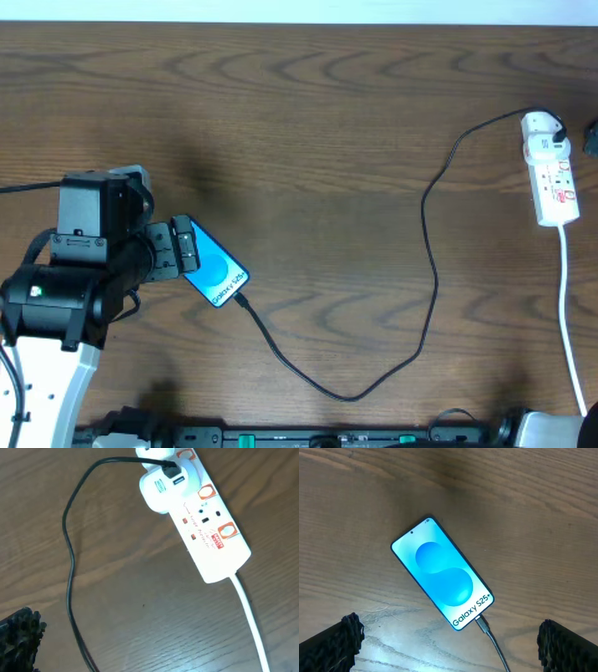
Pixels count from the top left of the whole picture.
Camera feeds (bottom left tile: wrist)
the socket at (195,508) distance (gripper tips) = 0.25 metres
